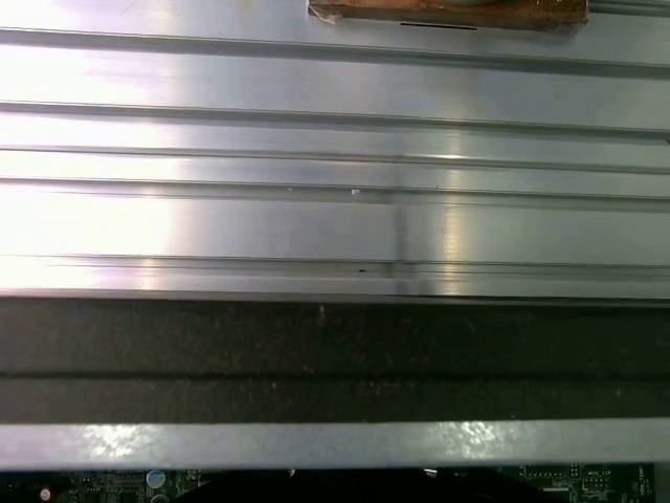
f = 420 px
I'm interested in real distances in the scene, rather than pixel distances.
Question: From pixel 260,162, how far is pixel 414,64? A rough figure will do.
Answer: A string stretched from pixel 260,162 to pixel 414,64 would measure 0.11 m.

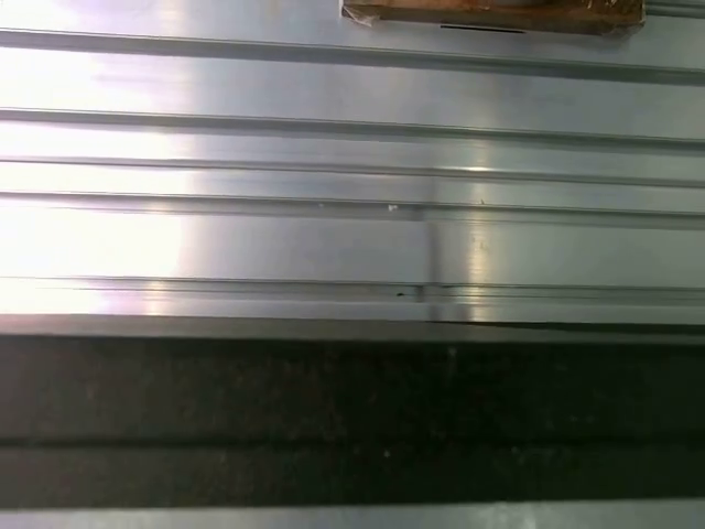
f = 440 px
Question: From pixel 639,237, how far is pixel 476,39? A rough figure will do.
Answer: A string stretched from pixel 639,237 to pixel 476,39 would measure 0.14 m.

